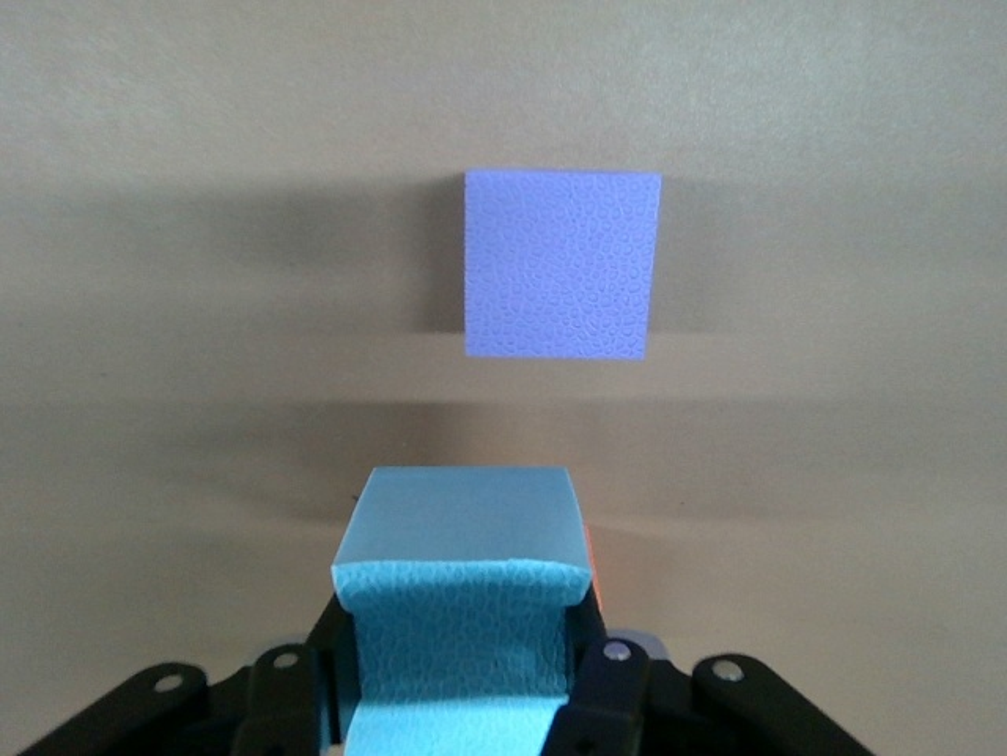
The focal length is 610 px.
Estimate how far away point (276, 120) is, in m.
0.227
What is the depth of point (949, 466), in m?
0.272
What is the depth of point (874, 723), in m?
0.328
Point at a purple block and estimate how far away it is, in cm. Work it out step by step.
Pixel: (560, 243)
Opposite edges: (466, 262), (652, 265)
Apparent span = sqrt((652 - 466)^2 + (265 - 262)^2) = 186 px
Actual span: about 5.7 cm
Distance = focal length * actual span / apparent span = 610 * 5.7 / 186 = 18.7 cm
